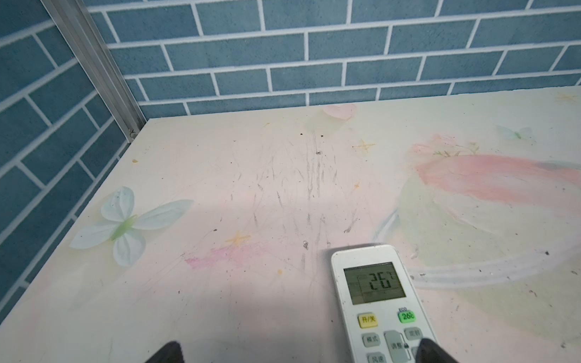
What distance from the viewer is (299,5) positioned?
360mm

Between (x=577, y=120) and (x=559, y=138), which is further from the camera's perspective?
(x=577, y=120)

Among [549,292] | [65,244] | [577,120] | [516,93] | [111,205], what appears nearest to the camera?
[549,292]

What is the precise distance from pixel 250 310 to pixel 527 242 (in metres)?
0.244

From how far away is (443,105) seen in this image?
37.3cm

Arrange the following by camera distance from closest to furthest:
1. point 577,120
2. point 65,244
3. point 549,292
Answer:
point 549,292, point 65,244, point 577,120

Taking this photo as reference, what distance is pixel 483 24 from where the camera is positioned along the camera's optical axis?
370 mm

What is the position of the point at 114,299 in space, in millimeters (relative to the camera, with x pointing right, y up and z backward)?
(-148, -92, -193)

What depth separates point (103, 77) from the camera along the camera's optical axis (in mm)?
411

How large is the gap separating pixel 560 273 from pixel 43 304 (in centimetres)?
42.7

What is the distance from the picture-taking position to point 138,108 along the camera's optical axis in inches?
17.78

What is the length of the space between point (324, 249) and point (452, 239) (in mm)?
115

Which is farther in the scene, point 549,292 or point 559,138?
point 559,138

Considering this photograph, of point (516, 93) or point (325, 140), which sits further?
point (516, 93)

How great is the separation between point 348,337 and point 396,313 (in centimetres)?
3.7

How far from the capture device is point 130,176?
0.316 metres

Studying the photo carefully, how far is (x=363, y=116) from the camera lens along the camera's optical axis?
36.7 cm

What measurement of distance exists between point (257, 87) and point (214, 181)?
0.204 m

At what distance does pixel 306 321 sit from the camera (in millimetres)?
163

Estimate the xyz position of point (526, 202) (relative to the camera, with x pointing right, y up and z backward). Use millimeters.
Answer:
(234, -20, -228)

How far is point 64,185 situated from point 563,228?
56.4cm

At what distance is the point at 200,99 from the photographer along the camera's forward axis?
442mm

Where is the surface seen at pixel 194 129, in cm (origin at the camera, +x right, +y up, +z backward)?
(-14.8, 7.2, -38.4)
